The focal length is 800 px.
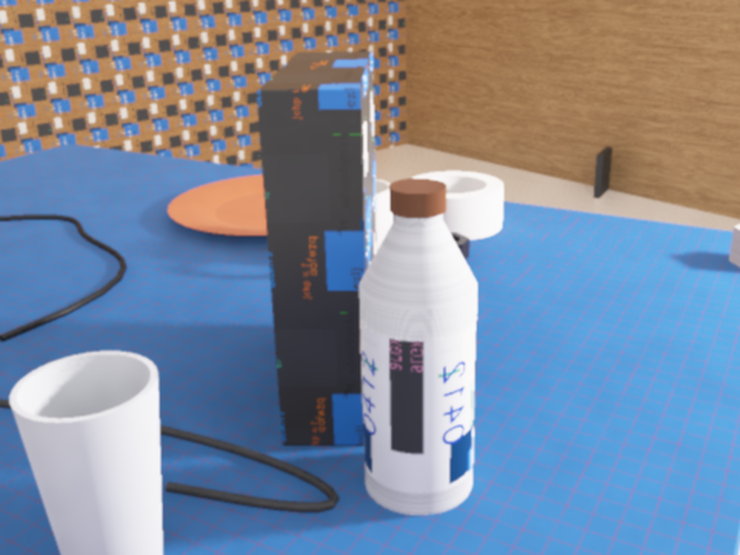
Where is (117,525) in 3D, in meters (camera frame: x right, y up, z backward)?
(-0.119, -0.117, -0.381)

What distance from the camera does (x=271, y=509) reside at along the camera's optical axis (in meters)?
0.46

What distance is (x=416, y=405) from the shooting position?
1.391ft

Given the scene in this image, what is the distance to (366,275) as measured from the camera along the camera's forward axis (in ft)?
1.40

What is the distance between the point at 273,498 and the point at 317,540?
0.150 ft

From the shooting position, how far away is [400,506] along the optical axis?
0.45m

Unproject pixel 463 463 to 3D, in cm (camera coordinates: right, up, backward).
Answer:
(5.3, -10.5, -45.1)

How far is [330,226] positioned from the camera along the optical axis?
1.504ft

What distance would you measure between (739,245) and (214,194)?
61.5cm

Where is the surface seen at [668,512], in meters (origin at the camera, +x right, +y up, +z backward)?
(0.167, -0.132, -0.447)

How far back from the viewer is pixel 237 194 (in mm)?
1031

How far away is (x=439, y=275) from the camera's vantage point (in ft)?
1.33

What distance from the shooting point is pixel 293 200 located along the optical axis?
0.45 meters

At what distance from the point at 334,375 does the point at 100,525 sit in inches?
6.55

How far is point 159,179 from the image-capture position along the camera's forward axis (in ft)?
3.72

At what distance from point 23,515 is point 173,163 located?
0.82 m
